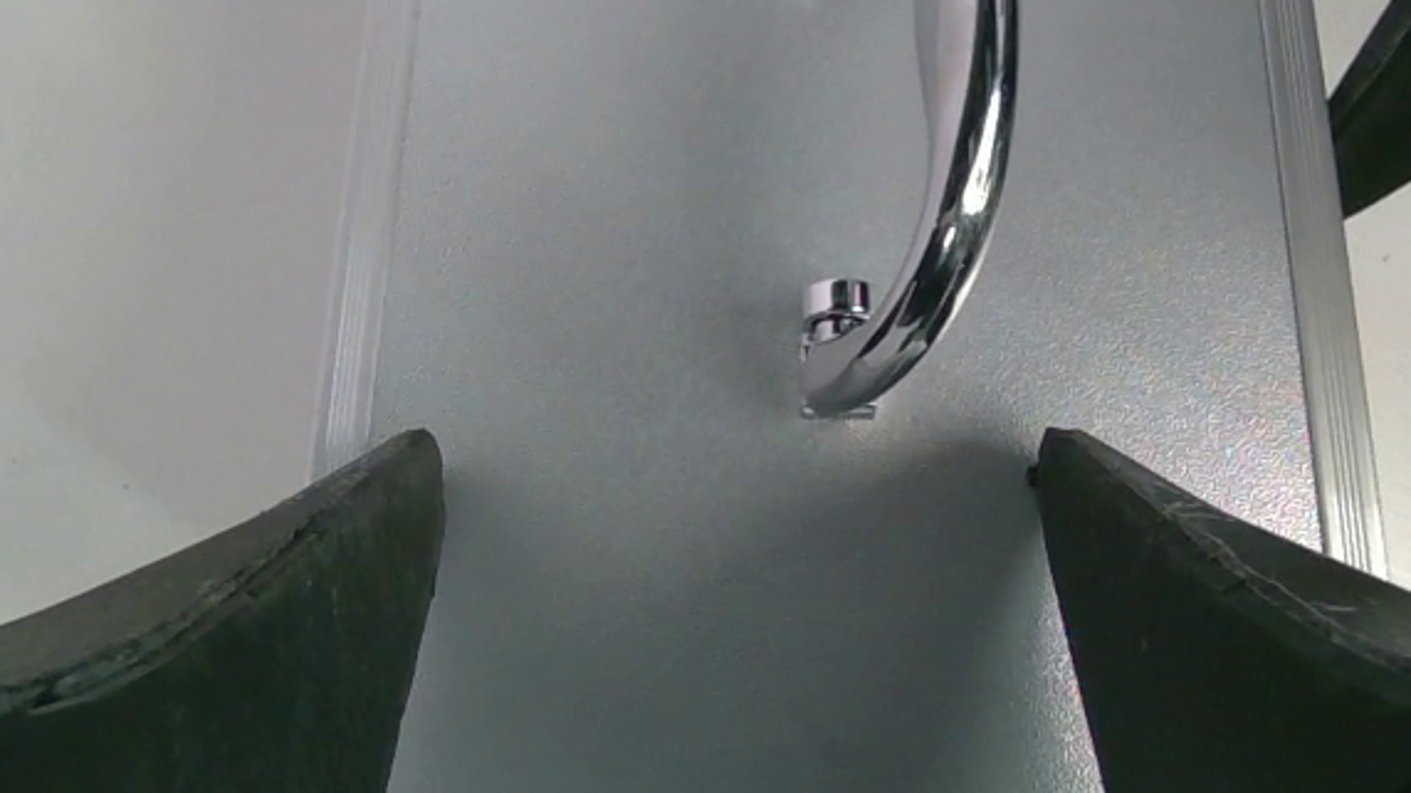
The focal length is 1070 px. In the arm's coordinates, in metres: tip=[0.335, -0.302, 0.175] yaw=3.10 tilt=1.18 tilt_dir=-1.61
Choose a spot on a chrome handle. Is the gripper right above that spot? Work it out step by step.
Chrome handle: at (861, 344)
Where the gripper would land: (742, 459)
Error right in the image ≈ 0.014 m
Error up in the image ≈ 0.007 m
Image right, in the arm's axes = (cos(yaw), sin(yaw)) = (cos(3.10), sin(3.10)) = (-0.999, 0.042)
Image up, in the arm's axes = (-sin(yaw), cos(yaw)) = (-0.042, -0.999)
Move = error right · image right + error up · image up = 0.014 · (-0.999, 0.042) + 0.007 · (-0.042, -0.999) = (-0.014, -0.006) m
New position = tip + move = (0.335, -0.302) + (-0.014, -0.006) = (0.321, -0.308) m
Length of the move = √((-0.014)² + (-0.006)²) = 0.015 m
Lined up (within 0.02 m)? 0.015 < 0.02, so yes
